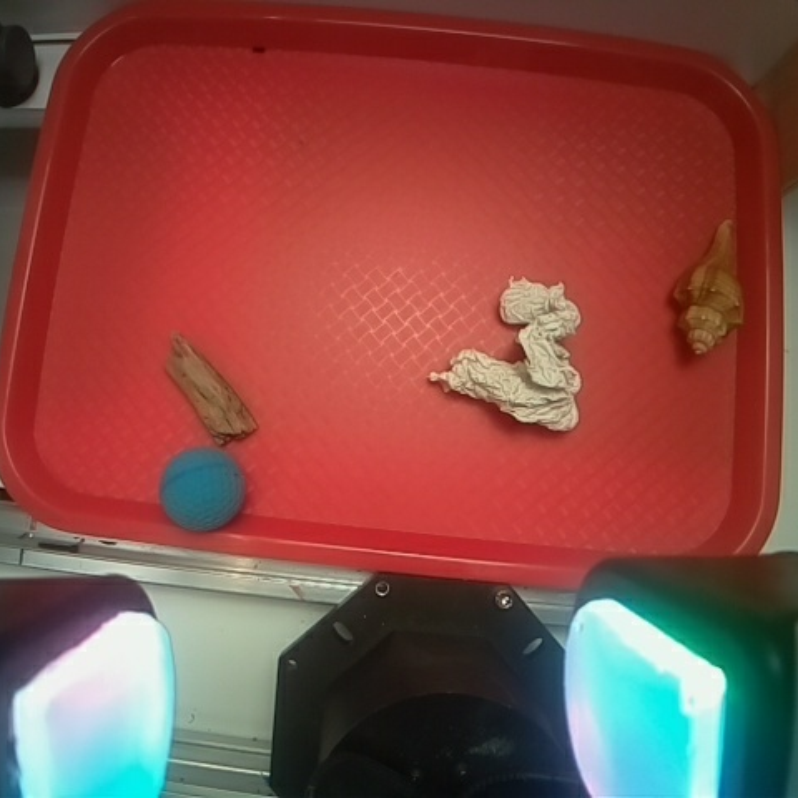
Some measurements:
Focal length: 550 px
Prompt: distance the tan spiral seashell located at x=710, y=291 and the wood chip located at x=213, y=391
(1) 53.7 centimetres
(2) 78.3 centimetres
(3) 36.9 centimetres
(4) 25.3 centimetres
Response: 4

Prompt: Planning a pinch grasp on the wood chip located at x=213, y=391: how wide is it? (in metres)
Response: 0.022 metres

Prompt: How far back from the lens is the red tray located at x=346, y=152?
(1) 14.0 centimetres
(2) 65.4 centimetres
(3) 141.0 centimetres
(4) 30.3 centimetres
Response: 4

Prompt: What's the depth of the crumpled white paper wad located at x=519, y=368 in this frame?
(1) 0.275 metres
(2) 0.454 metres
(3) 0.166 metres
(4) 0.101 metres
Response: 1

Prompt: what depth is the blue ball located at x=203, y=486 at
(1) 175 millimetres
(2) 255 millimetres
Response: 2

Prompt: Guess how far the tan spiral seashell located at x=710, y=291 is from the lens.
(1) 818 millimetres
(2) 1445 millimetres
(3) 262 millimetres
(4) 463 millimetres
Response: 3

